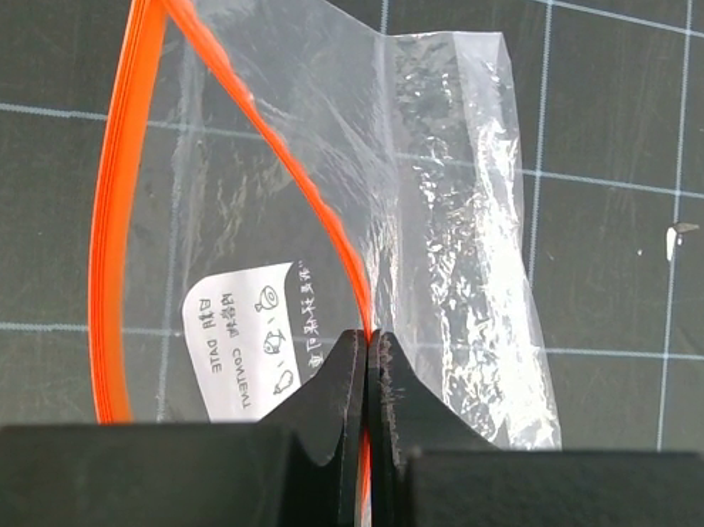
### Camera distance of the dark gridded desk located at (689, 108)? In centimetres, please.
Close to 36.3 centimetres.

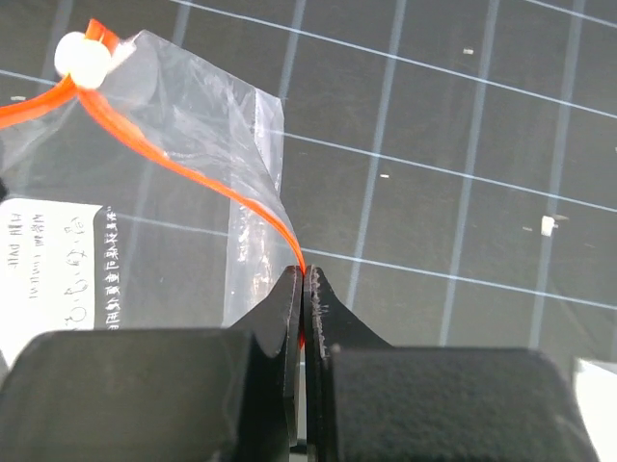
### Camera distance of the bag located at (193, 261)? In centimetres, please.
Close to 35.5 centimetres.

